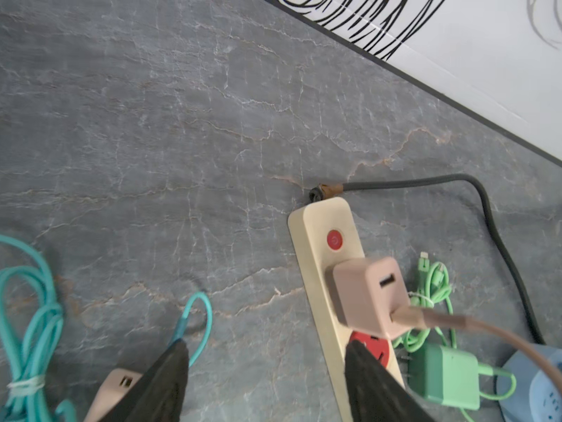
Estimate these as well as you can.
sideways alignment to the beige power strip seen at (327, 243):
Right by 0.05 m.
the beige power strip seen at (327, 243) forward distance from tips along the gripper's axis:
0.09 m.
